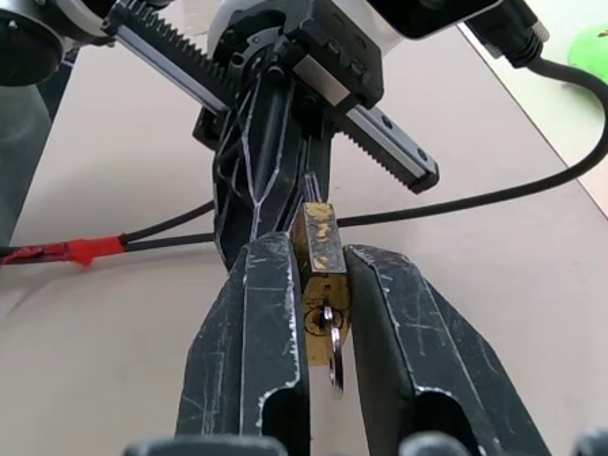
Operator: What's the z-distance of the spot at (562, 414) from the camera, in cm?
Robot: 26.1 cm or so.
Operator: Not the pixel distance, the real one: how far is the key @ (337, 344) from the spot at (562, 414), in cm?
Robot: approx 21.7 cm
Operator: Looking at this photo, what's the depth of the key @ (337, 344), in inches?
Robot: Somewhere near 3.7 in.
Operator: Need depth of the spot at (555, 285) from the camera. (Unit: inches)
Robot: Maybe 12.7 in.
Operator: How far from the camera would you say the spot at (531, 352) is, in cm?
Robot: Estimated at 28.6 cm.
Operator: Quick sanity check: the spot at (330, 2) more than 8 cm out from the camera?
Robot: Yep
